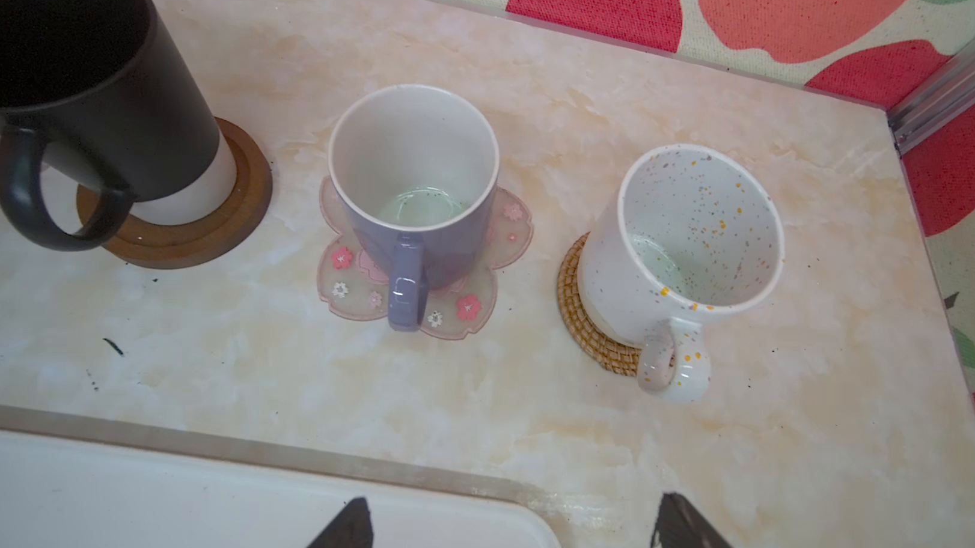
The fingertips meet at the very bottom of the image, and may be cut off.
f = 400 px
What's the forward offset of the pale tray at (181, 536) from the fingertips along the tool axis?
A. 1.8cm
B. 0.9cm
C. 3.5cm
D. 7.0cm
D. 7.0cm
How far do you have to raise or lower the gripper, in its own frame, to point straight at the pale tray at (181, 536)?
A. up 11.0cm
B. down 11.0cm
B. down 11.0cm
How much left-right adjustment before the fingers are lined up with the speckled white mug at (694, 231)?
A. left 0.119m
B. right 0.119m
B. right 0.119m
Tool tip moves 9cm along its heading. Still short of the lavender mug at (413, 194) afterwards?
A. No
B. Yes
B. Yes
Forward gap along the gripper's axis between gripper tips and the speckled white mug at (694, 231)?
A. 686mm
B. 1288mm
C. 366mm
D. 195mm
D. 195mm
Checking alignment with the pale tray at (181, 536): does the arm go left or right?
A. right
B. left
B. left
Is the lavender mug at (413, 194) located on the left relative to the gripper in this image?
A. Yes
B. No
A. Yes
